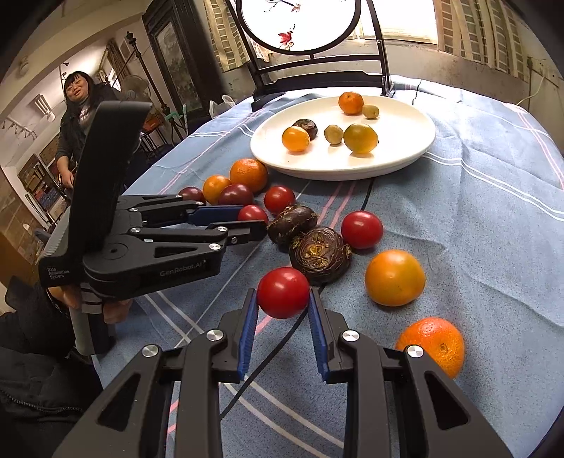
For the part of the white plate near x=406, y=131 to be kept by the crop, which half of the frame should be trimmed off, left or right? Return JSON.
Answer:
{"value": "left"}
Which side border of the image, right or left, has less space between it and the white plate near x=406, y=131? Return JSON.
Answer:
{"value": "right"}
